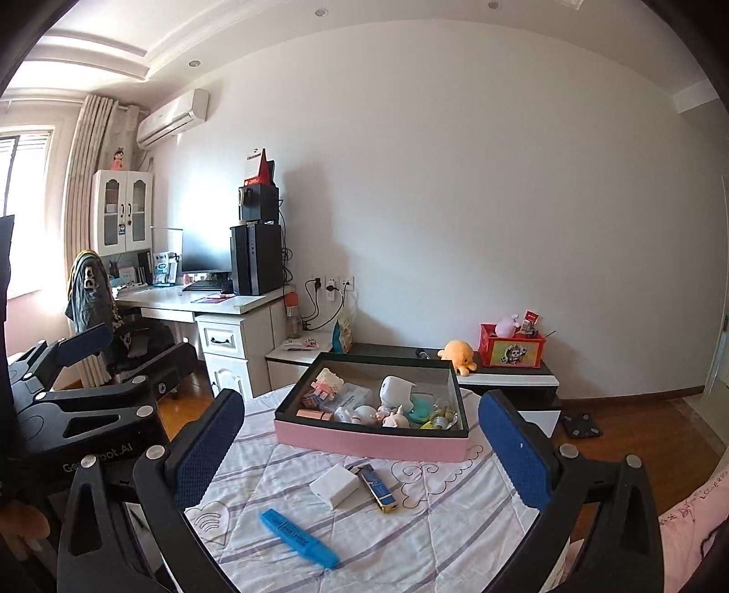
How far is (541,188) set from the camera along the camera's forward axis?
119.8 centimetres

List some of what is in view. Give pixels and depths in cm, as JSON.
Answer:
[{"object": "blue-and-gold lighter", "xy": [377, 487], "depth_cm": 29.6}, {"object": "pink-sided box", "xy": [374, 440], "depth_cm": 35.6}, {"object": "white block", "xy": [335, 485], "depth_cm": 29.1}, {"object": "blue highlighter", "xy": [299, 538], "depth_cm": 21.6}]

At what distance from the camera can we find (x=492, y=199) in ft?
4.230

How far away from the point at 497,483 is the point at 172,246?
8.015 feet

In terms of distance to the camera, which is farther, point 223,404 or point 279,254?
point 279,254

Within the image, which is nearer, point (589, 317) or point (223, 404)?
point (223, 404)

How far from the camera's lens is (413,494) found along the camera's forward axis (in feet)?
0.953

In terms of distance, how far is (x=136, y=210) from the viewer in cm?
169.4

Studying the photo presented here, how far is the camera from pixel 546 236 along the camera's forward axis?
1255 mm

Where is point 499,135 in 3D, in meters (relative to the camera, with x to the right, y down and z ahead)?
(0.777, -0.977, 1.187)

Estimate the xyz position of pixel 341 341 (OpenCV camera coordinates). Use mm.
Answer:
(-96, 154, 1463)

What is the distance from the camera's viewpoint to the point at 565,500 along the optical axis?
0.042 metres

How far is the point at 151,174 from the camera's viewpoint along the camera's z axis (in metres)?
1.757

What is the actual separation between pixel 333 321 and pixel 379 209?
2.254 ft

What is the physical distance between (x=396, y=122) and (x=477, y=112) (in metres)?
0.477

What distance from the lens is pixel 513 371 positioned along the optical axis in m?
1.214

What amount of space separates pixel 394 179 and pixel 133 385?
1.527 metres

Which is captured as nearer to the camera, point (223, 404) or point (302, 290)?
point (223, 404)
